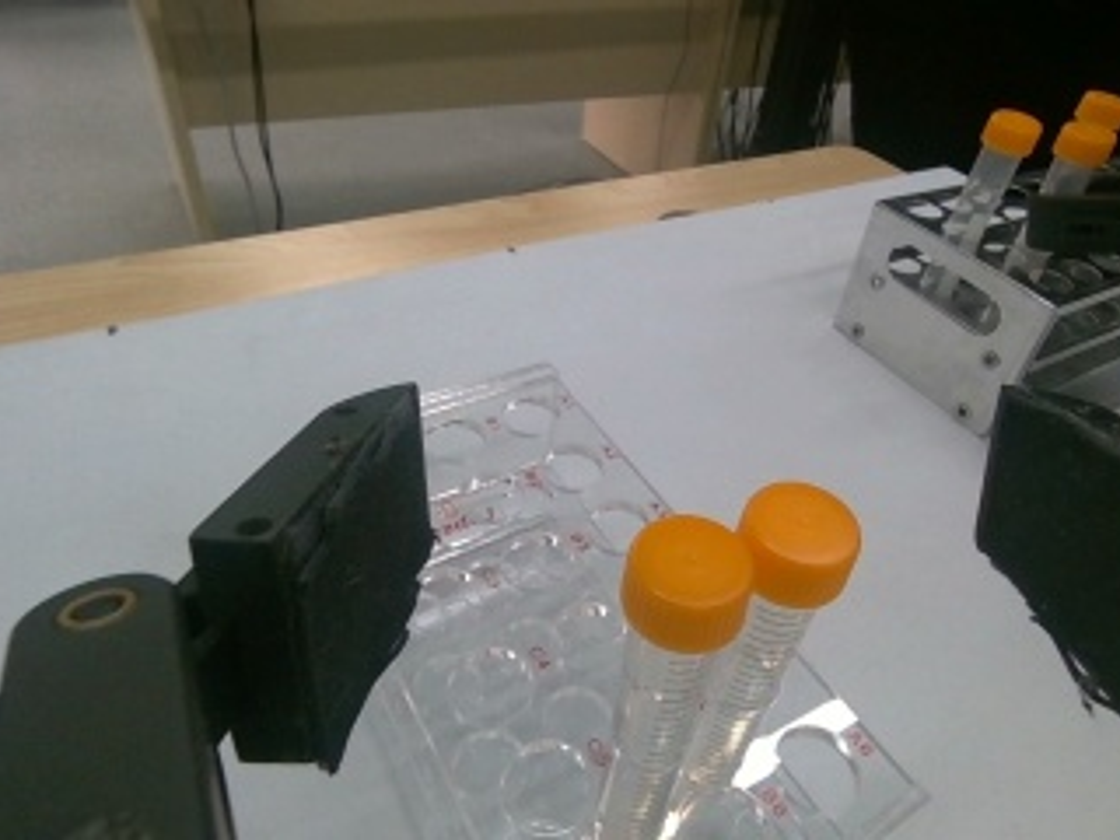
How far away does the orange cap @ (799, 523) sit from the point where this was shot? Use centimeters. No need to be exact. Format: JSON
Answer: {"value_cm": 13}
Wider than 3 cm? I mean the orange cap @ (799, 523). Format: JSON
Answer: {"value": false}
